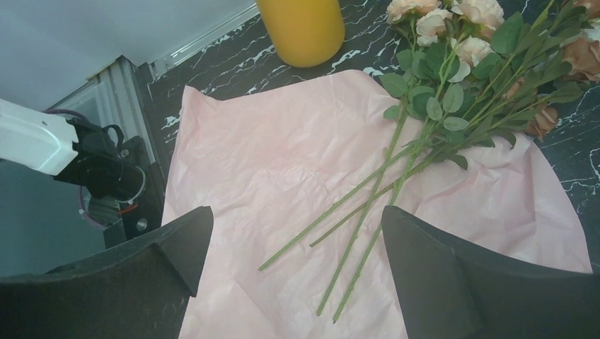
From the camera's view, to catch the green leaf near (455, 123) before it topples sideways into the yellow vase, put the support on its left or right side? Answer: left
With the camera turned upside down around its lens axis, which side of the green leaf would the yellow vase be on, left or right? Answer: right
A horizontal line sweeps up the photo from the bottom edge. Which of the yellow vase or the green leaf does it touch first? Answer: the green leaf
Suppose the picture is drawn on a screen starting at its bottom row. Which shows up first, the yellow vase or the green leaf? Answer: the green leaf
